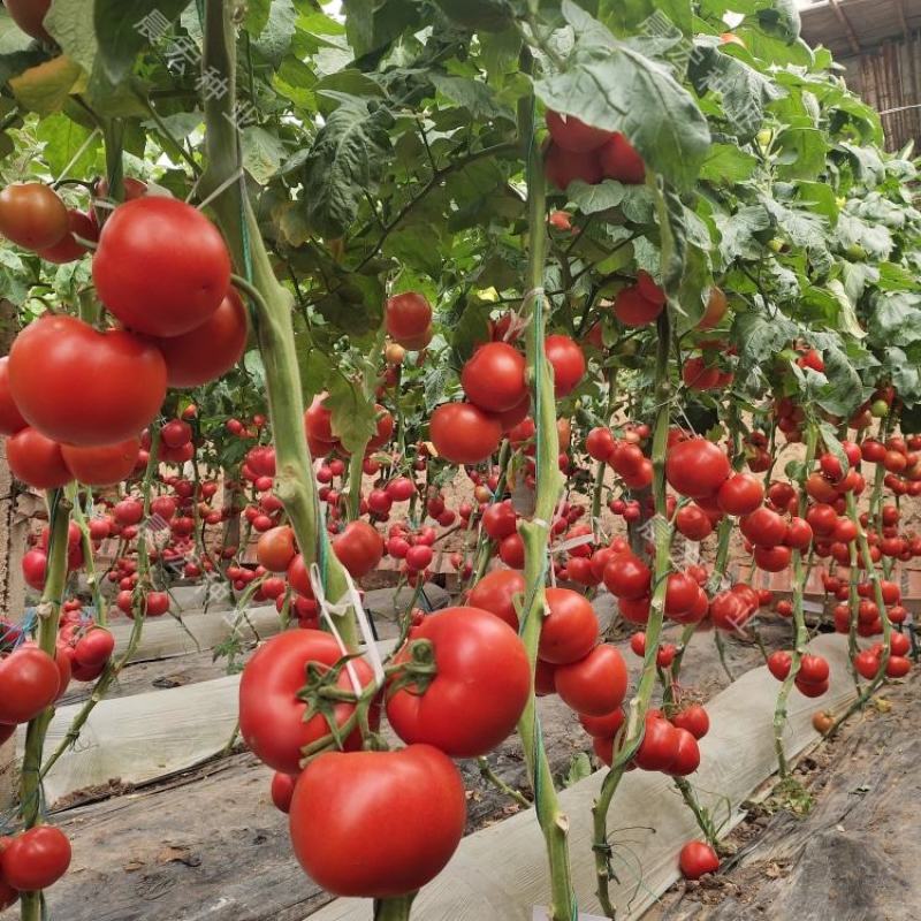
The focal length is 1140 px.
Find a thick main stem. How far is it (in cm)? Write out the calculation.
Position in the image: (798, 625)
Edges: (781, 777), (812, 425)
Span in pixels = √((812 − 781)² + (777 − 425)²) = 353 px
Actual span ≈ 63.7 cm
Depth = focal length × actual span / span in pixels = 1140 × 63.7 / 353 = 205.7 cm
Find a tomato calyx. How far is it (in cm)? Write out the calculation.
Position in the image: (413, 669)
Edges: (392, 695), (432, 642)
Span in pixels = √((432 − 392)² + (695 − 642)²) = 66 px
Actual span ≈ 3.2 cm
Depth = focal length × actual span / span in pixels = 1140 × 3.2 / 66 = 55.3 cm
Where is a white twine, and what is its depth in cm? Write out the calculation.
Position in the image: (362, 623)
Edges: (316, 563), (379, 684)
Span in pixels = √((379 − 316)² + (684 − 563)²) = 136 px
Actual span ≈ 6.8 cm
Depth = focal length × actual span / span in pixels = 1140 × 6.8 / 136 = 57.0 cm
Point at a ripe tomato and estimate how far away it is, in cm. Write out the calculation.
Position in the image: (378, 816)
Edges: (292, 844), (465, 796)
Span in pixels = √((465 − 292)² + (844 − 796)²) = 180 px
Actual span ≈ 8.1 cm
Depth = focal length × actual span / span in pixels = 1140 × 8.1 / 180 = 51.3 cm
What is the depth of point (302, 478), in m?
0.578
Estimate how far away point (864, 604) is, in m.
2.653
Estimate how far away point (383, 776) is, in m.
0.515
